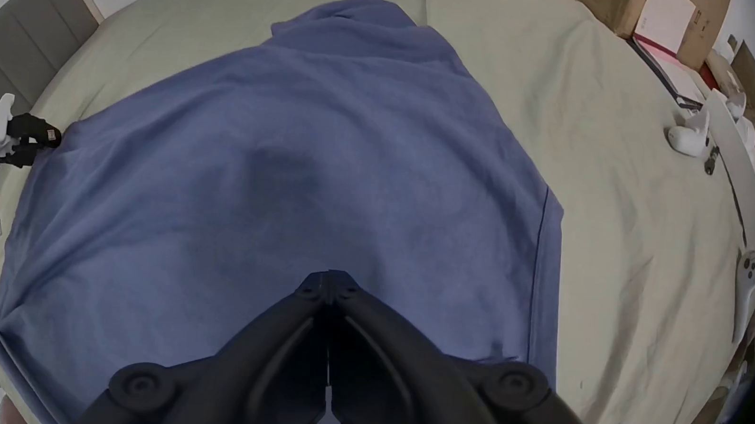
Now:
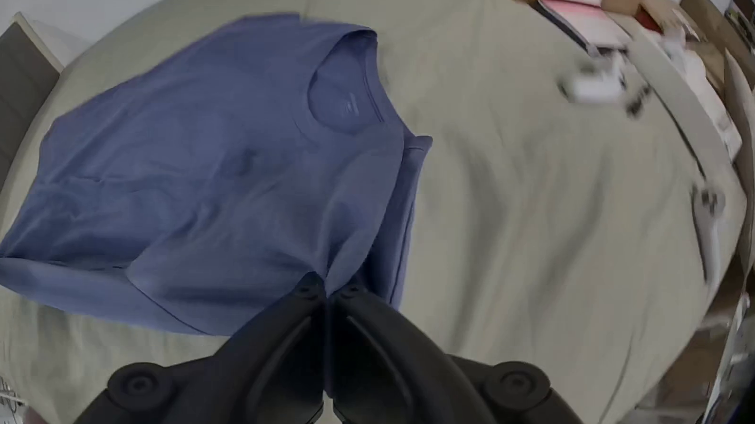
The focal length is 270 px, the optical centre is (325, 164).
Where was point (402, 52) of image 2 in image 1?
[541, 61]
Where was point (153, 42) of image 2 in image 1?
out of view
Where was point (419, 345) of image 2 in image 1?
on the gripper
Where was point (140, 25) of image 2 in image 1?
out of view
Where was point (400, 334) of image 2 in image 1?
on the gripper
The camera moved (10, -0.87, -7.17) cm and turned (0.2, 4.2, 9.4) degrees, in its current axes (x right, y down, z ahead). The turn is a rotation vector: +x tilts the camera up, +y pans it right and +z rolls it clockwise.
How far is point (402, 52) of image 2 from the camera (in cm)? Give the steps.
Same point in image 1: (541, 61)
Lens distortion: too large to triangulate
Estimated depth ≈ 30.1 cm
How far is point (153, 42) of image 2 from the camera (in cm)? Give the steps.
Same point in image 1: out of view, so can't triangulate
Estimated depth ≈ 49.9 cm
